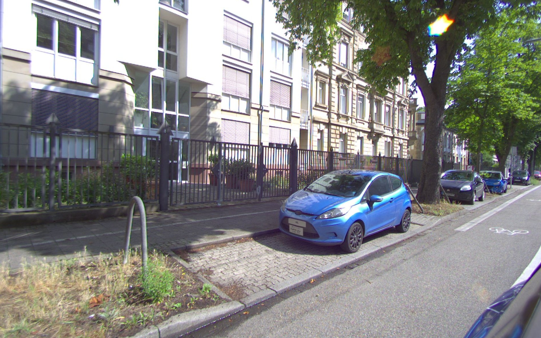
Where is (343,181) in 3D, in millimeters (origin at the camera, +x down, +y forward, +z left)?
(310, 7481, -1899)

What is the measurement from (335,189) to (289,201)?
1038mm

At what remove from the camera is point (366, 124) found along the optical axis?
27715mm

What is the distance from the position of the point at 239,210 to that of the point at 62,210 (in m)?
4.21

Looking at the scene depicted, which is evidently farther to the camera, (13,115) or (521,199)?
(521,199)

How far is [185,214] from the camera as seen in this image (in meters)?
7.33

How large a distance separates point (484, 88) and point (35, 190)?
1902 centimetres

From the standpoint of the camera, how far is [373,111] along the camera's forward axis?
92.7 ft

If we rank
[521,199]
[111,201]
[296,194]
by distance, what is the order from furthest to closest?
[521,199] > [111,201] > [296,194]

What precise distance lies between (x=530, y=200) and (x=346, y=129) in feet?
42.7

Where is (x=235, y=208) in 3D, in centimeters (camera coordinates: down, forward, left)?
(113, 845, 104)

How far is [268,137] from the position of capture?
731 inches

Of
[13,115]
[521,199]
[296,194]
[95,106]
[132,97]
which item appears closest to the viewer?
[296,194]

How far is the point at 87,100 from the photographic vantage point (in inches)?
453

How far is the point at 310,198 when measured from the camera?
18.7 ft

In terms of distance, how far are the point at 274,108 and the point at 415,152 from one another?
3322cm

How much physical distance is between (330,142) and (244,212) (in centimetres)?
1669

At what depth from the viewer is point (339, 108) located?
2402 cm

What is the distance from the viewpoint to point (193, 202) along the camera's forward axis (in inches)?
363

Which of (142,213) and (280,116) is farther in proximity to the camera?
(280,116)

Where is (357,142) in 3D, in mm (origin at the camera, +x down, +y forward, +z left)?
(-2332, 26492, -8019)

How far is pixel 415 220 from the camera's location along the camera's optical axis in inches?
328

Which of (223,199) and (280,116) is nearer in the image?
(223,199)
